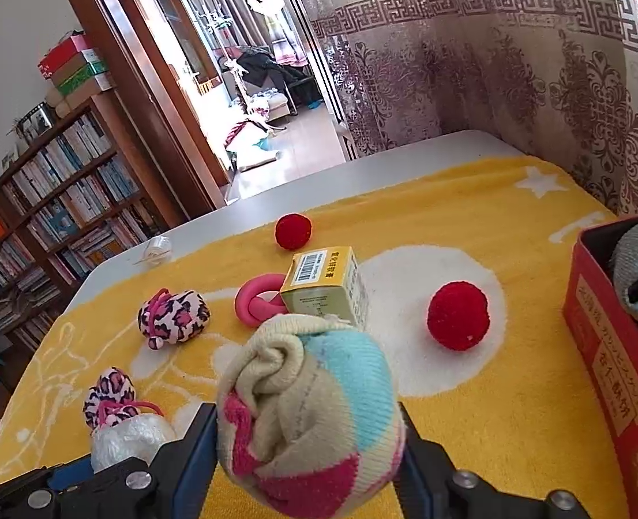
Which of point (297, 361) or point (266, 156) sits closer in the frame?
point (297, 361)

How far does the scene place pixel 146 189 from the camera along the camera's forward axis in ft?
4.711

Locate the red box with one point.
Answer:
(614,388)

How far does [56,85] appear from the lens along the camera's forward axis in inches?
44.36

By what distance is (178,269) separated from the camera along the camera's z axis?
17.36 inches

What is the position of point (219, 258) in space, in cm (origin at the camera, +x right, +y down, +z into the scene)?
(-12.2, -0.3, 42.5)

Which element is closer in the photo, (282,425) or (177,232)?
(282,425)

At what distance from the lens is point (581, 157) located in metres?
0.344

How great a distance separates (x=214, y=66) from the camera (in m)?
3.893

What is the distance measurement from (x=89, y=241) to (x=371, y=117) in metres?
1.514

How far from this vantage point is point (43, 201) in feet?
4.525

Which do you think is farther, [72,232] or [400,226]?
[72,232]

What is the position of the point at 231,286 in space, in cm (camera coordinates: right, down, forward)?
(-9.2, 2.7, 36.2)

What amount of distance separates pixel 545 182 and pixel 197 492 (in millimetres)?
409

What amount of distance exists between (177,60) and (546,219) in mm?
3074

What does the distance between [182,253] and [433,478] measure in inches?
19.22

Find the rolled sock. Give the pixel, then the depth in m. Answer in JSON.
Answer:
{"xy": [308, 422], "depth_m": 0.082}

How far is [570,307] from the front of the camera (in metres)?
0.184

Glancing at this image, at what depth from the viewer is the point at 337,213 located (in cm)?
40.5
